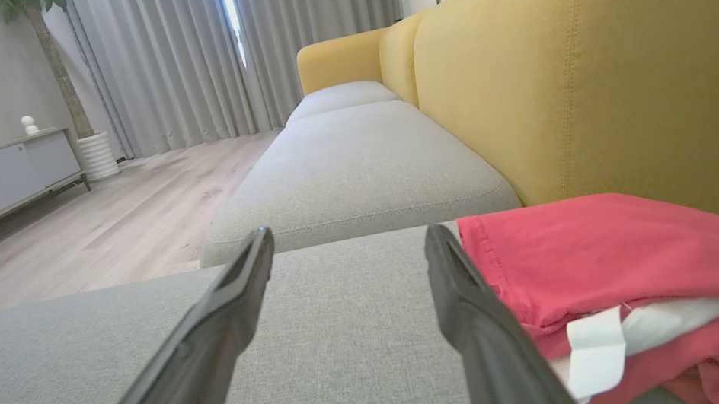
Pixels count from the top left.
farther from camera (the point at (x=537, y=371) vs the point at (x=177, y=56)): The point at (x=177, y=56)
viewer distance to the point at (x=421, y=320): 11.2 inches
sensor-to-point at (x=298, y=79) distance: 140.7 inches
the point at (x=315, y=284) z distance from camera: 14.0 inches
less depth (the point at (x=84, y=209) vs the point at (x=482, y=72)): The point at (x=482, y=72)
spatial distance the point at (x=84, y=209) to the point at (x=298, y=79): 83.8 inches
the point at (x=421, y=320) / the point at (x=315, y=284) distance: 4.5 inches
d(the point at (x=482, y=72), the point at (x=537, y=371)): 30.9 inches
